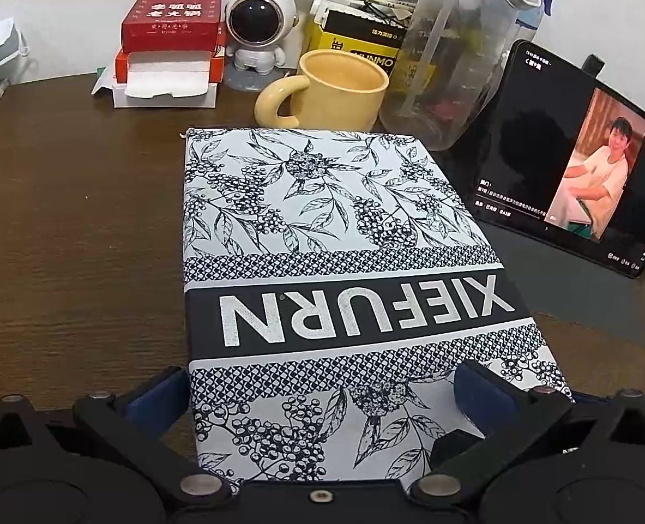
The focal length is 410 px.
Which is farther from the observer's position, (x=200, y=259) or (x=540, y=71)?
(x=540, y=71)

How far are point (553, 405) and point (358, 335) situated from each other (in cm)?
7.9

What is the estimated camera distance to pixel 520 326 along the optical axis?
0.535 ft

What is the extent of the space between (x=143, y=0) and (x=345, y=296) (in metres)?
0.436

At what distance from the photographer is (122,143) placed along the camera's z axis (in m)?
0.324

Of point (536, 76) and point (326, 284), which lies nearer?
point (326, 284)

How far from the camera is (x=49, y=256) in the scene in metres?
0.244

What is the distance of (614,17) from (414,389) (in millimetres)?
670

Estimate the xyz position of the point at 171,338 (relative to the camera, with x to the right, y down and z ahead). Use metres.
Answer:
(-0.093, 0.047, 0.235)

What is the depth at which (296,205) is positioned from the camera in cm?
18.5

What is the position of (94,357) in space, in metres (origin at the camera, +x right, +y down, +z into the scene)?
(-0.138, 0.058, 0.214)

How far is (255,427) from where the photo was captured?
11.9 centimetres

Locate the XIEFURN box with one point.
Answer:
(338, 269)

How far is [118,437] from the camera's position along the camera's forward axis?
7.1 cm

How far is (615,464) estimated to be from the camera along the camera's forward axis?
5.4 centimetres

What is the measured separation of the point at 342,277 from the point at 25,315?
213 millimetres

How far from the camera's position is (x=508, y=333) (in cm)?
16.0
